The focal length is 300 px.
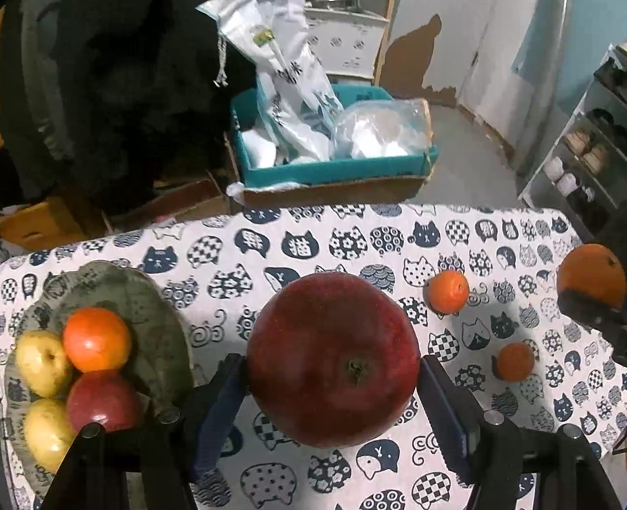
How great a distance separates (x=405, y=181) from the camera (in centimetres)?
51.8

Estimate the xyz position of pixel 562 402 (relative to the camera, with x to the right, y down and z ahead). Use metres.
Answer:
(0.306, 0.175, 0.228)

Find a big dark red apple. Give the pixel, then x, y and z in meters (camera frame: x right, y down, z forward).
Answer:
(334, 357), at (0.006, 0.031, 0.085)

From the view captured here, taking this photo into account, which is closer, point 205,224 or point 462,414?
point 462,414

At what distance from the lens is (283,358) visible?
87mm

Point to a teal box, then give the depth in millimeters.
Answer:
[332,168], 441 millimeters

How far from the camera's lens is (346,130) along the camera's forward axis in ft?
1.536

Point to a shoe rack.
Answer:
[619, 139]

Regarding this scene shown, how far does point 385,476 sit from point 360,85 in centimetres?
72.5

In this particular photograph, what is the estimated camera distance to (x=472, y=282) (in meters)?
0.322

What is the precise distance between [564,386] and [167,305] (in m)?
0.451

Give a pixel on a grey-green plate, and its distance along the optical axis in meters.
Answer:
[154,326], 0.237 meters

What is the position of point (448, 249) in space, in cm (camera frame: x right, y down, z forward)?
(16.5, -1.0, 33.6)

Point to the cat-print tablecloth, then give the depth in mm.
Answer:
(284, 480), 167 mm

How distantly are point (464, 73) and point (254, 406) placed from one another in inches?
77.66

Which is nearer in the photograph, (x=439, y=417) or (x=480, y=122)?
(x=439, y=417)

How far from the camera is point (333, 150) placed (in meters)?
0.486

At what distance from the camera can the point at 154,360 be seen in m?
0.226

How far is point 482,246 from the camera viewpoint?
346 millimetres

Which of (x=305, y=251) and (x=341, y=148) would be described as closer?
(x=305, y=251)

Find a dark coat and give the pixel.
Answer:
(107, 76)

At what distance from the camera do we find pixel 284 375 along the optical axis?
8.6 cm

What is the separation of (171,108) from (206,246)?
34.2 cm
